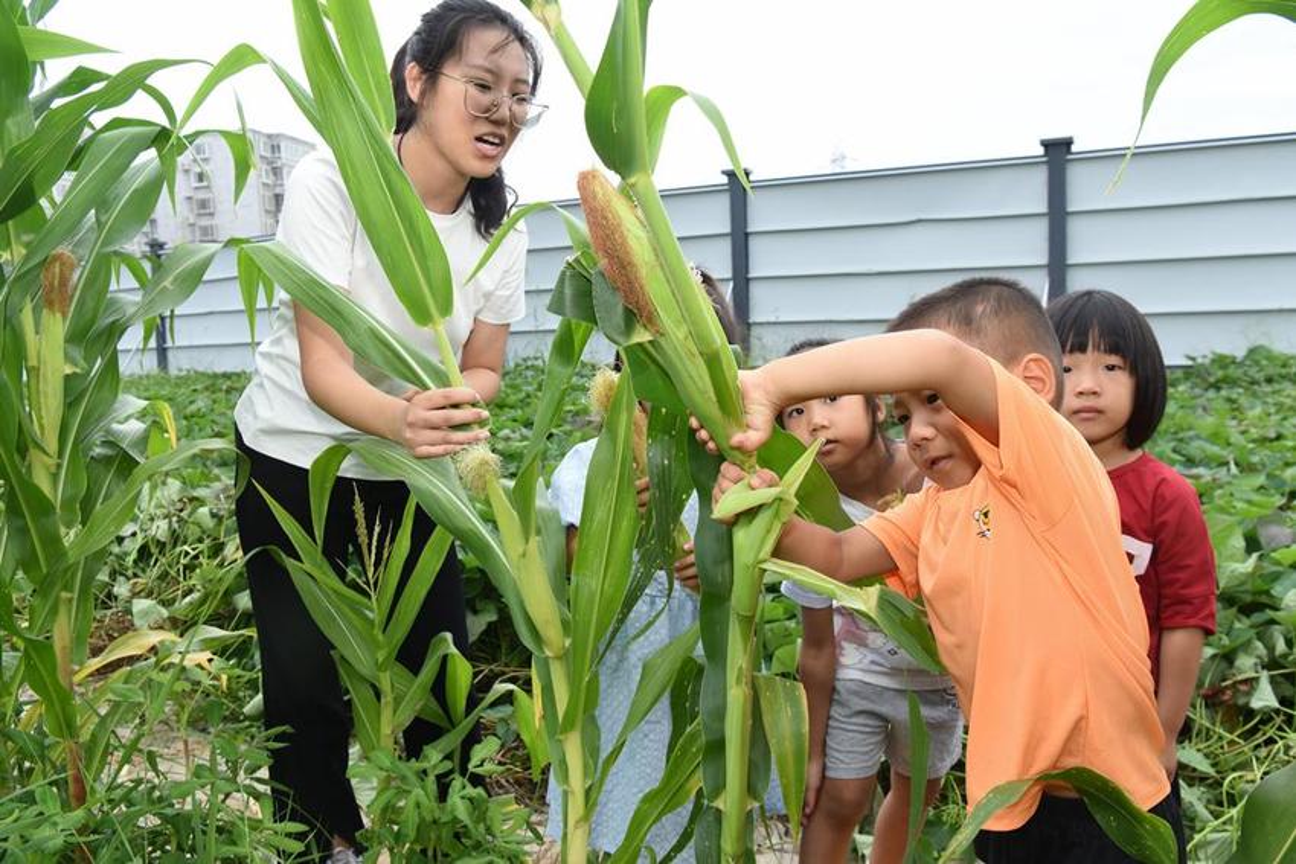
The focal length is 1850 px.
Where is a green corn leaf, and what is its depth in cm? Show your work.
Position in the image: (603, 544)
Endpoints: (572, 727), (627, 374)
Size in the image = sqrt((627 - 572)^2 + (727 - 374)^2) = 357 px
True size: about 46.0 cm
Distance = focal length * true size / size in the image = 1850 * 46.0 / 357 = 238.4 cm
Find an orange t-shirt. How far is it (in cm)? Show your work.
Position in the image: (1032, 608)
Endpoints: (991, 361), (1074, 764)
Size in the image = sqrt((1074 - 991)^2 + (764 - 361)^2) = 411 px
True size: about 48.9 cm
Distance = focal length * true size / size in the image = 1850 * 48.9 / 411 = 220.1 cm
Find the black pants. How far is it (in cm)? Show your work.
Position in the image: (308, 646)
Endpoints: (305, 470), (327, 848)
Size in the image = sqrt((327 - 305)^2 + (848 - 470)^2) = 379 px
True size: about 60.7 cm
Distance = focal length * true size / size in the image = 1850 * 60.7 / 379 = 296.3 cm
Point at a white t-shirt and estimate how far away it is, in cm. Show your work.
Position in the image: (366, 285)
Endpoints: (244, 441), (467, 200)
Size in the image = sqrt((467 - 244)^2 + (441 - 200)^2) = 328 px
True size: about 51.4 cm
Distance = focal length * true size / size in the image = 1850 * 51.4 / 328 = 289.9 cm
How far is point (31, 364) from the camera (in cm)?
284.0
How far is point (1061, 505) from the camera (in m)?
2.169
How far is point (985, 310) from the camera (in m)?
2.330
